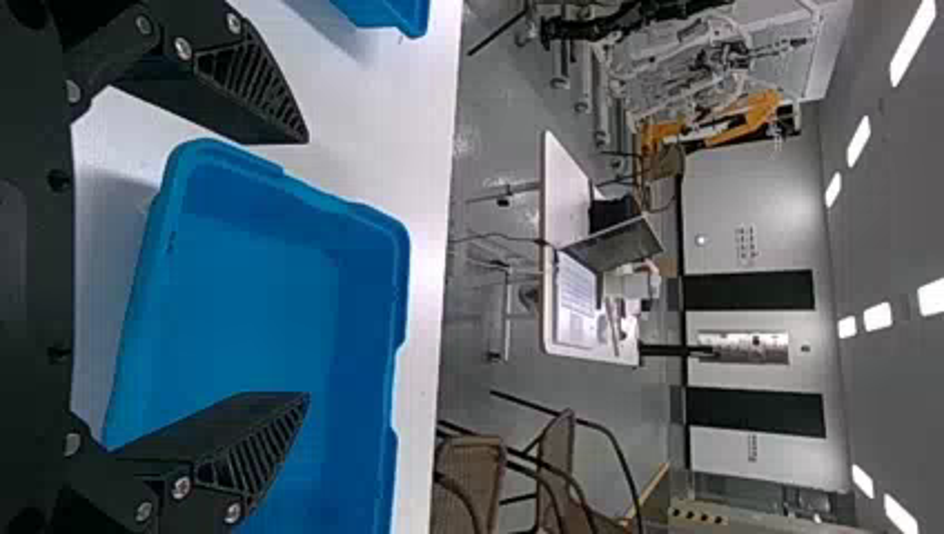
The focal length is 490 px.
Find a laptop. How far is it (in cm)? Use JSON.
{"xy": [620, 245], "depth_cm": 133.5}
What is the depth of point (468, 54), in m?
2.377
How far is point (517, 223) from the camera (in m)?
2.813
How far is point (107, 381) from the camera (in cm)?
32.4
